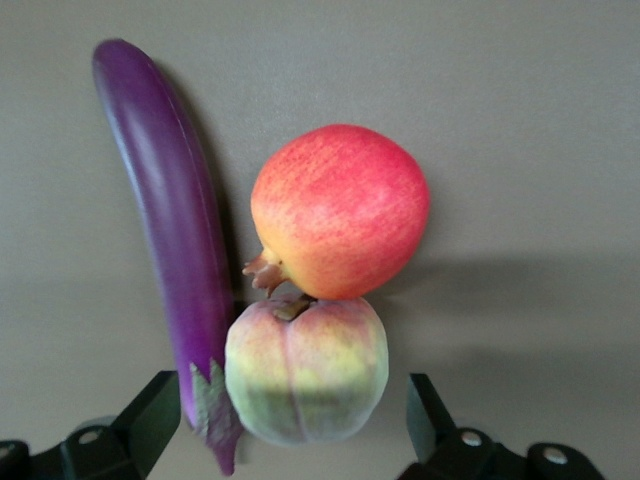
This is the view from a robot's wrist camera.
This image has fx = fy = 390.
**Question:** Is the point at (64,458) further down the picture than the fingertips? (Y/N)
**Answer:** Y

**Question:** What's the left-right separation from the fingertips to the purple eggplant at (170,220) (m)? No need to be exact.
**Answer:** left: 0.06 metres

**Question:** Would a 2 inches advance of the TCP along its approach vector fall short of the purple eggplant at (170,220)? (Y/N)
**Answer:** N

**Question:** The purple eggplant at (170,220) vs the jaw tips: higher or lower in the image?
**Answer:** higher

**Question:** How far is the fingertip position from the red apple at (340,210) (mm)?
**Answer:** 77 millimetres

